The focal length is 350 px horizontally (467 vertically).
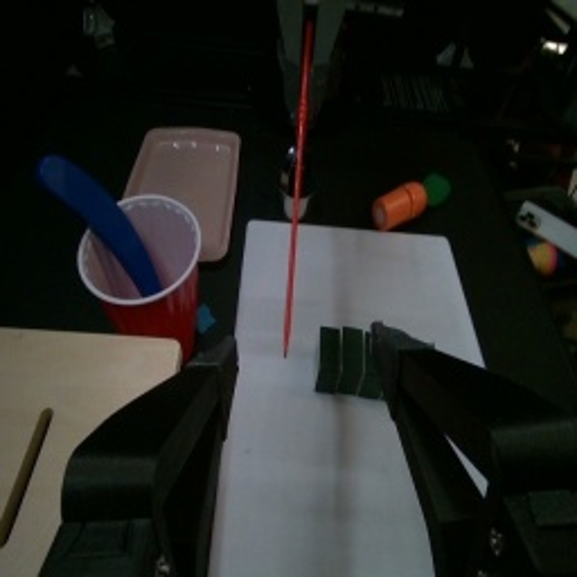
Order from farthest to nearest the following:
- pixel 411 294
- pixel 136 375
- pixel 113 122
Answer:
pixel 113 122, pixel 411 294, pixel 136 375

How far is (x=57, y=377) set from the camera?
0.233m

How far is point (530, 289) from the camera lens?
1.533ft

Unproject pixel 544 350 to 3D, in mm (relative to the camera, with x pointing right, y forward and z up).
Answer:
(311, 419, -51)

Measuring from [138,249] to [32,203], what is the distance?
0.296 meters

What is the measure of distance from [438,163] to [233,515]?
0.533m

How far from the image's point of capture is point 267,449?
32.9 centimetres

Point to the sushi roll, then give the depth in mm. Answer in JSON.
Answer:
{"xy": [343, 357], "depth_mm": 341}

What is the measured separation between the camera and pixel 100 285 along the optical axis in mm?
304

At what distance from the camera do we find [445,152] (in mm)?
619

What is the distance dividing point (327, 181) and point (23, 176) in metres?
0.462

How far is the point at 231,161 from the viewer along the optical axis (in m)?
0.550

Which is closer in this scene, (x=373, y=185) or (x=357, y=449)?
(x=357, y=449)

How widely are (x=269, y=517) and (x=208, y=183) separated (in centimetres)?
36.7

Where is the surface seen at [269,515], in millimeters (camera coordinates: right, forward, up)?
(-17, 300, -143)

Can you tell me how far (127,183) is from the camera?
51.8cm

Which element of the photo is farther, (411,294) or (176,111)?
(176,111)

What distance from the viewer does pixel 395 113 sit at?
0.660m
